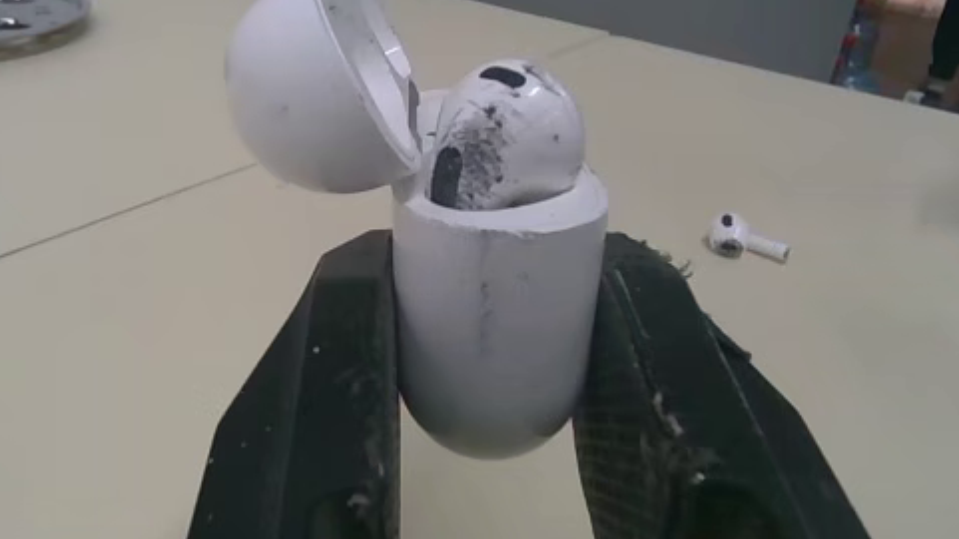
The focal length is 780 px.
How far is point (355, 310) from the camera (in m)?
0.07
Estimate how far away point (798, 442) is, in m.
0.06
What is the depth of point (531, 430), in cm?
7.6
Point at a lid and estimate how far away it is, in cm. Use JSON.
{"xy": [321, 92], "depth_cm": 6.8}
